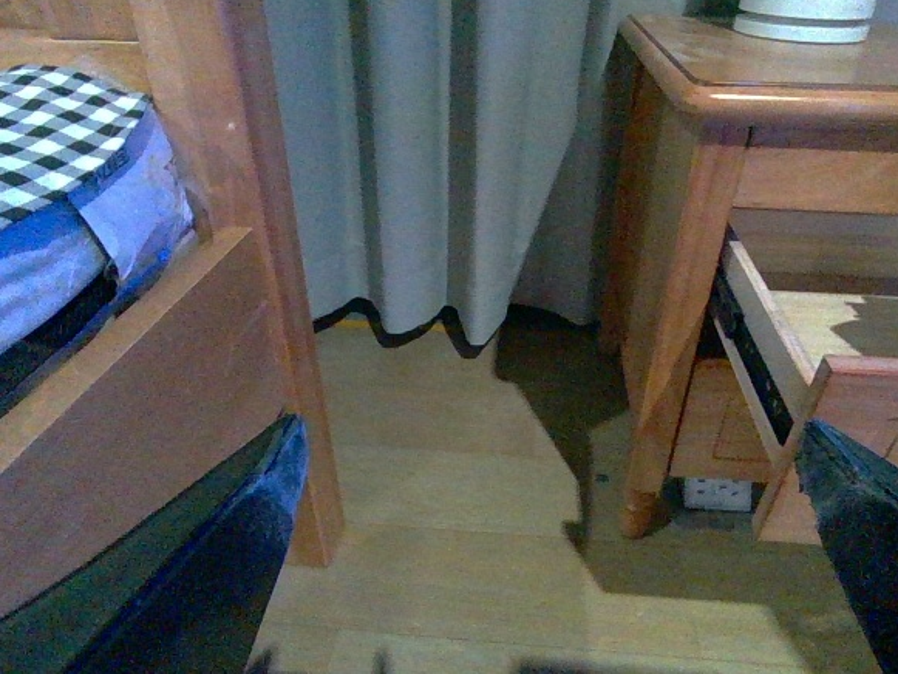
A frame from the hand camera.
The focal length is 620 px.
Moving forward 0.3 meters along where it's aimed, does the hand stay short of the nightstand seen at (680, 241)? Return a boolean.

true

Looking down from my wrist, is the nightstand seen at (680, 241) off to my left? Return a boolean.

false

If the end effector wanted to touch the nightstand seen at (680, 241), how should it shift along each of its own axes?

right by 0.145 meters, then down by 0.134 meters, then forward by 0.389 meters

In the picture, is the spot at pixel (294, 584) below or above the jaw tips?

below

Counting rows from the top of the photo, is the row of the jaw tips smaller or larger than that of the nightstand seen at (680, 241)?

larger

